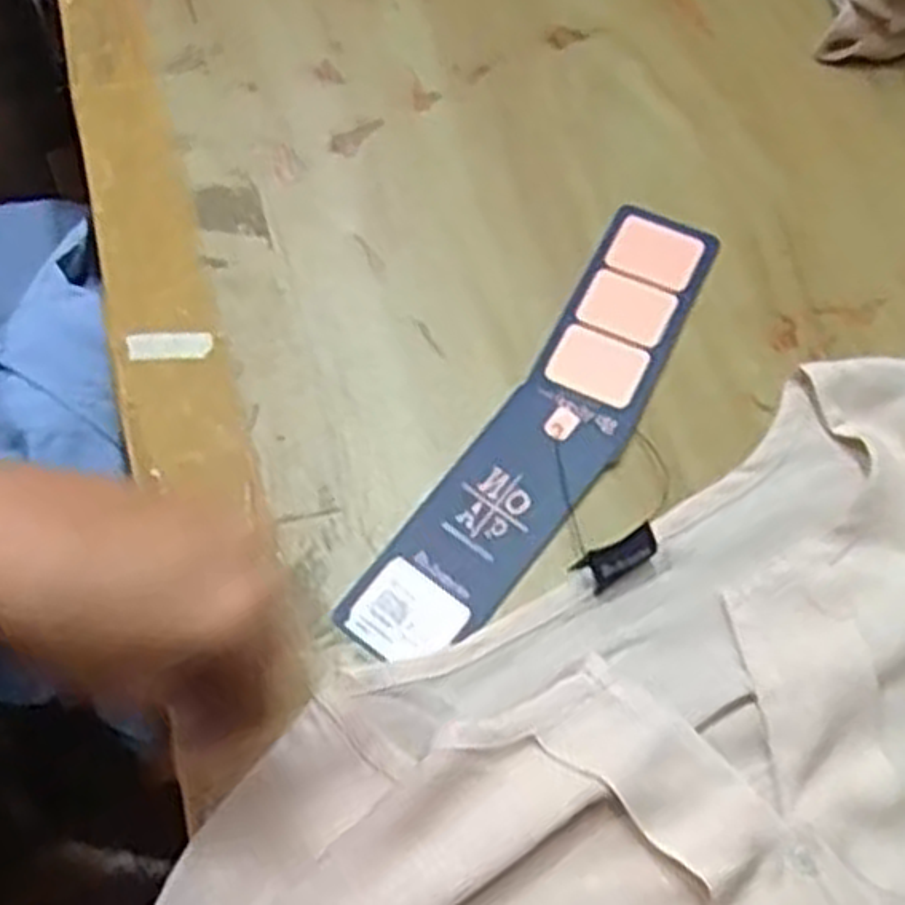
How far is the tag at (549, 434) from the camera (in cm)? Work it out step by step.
Edge pixels: (693, 227), (388, 660)
Real span ≈ 20.4 cm
Span in pixels = √((693 - 388)² + (660 - 227)²) = 530 px
Focal length ≈ 1150 px
Depth = focal length × real span / span in pixels = 1150 × 20.4 / 530 = 44.3 cm
